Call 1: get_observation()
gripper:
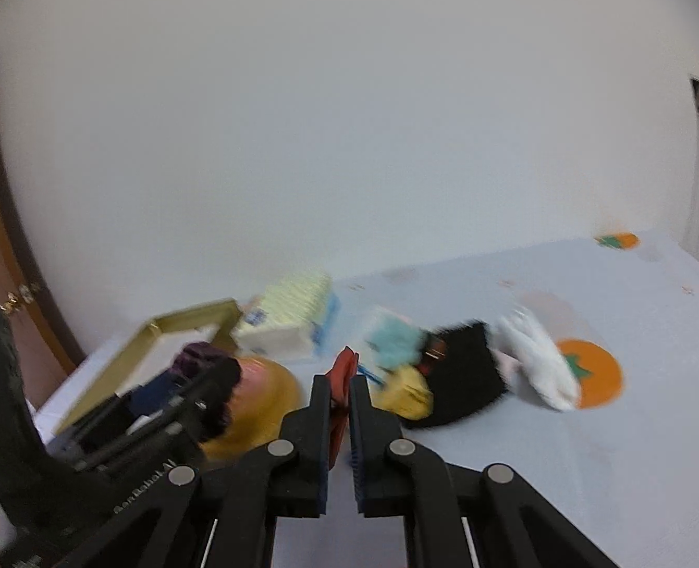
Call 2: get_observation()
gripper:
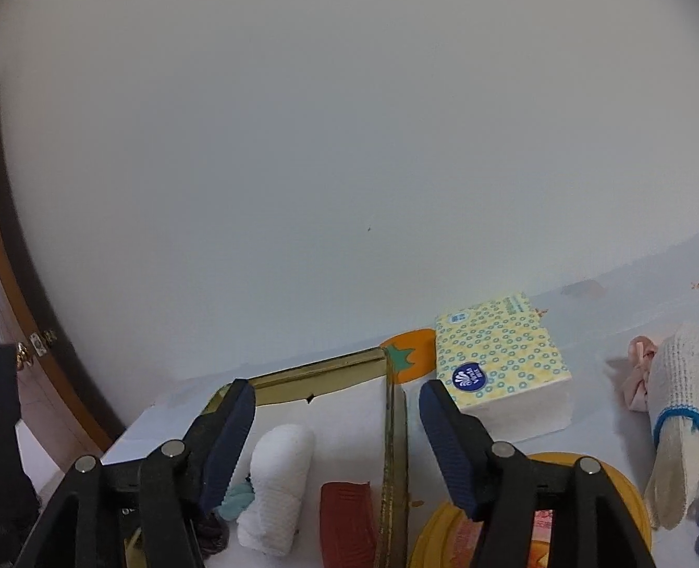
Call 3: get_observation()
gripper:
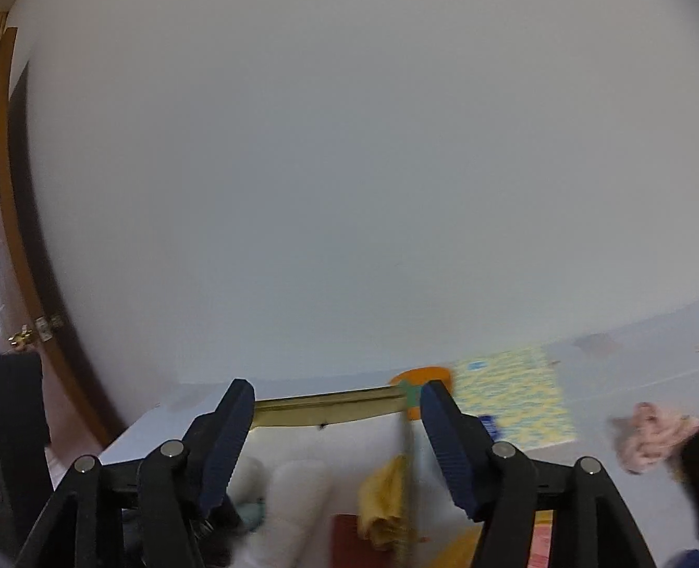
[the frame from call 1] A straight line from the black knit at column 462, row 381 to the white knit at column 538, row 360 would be 6.6 cm long.
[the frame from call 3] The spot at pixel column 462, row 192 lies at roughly 33.5 cm from the camera.
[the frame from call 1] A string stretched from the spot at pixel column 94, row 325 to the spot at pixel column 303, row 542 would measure 90.0 cm.
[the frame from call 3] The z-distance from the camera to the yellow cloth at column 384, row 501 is 16.3 cm.
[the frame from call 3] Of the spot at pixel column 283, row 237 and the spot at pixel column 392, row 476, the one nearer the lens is the spot at pixel column 392, row 476.
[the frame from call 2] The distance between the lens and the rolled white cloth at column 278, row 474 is 19.3 cm.
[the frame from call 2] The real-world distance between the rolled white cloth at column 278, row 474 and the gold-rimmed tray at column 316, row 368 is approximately 12.2 cm.
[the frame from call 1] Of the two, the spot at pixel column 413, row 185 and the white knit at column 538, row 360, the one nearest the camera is the white knit at column 538, row 360.
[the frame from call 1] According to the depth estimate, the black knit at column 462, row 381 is 23.0 cm from the camera.
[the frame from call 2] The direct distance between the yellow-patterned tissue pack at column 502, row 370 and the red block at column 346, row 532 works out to 13.8 cm.
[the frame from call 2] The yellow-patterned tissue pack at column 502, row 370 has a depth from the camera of 18.5 cm.
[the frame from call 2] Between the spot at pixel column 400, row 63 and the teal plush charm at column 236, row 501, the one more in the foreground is the teal plush charm at column 236, row 501.
